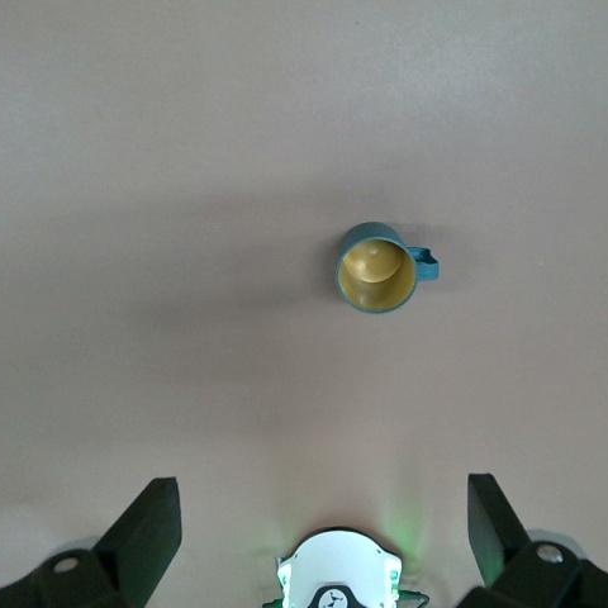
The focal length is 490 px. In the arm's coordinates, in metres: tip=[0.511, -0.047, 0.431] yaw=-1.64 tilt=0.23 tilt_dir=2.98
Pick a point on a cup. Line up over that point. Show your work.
Cup: pixel (380, 271)
Spot straight below the gripper: (350, 240)
Error right in the image ~ 0.034 m
Error up in the image ~ -0.046 m
Image right, in the arm's axes = (cos(yaw), sin(yaw)) = (cos(-1.64), sin(-1.64)) = (-0.069, -0.998)
Image up, in the arm's axes = (-sin(yaw), cos(yaw)) = (0.998, -0.069)
Move = error right * image right + error up * image up = 0.034 * (-0.069, -0.998) + (-0.046) * (0.998, -0.069) = (-0.048, -0.031) m
Target = tip + move = (0.511, -0.047) + (-0.048, -0.031) = (0.463, -0.078) m
Distance to move = sqrt((-0.048)**2 + (-0.031)**2) = 0.057 m
Already lined up (within 0.02 m)? 0.057 >= 0.02, so no
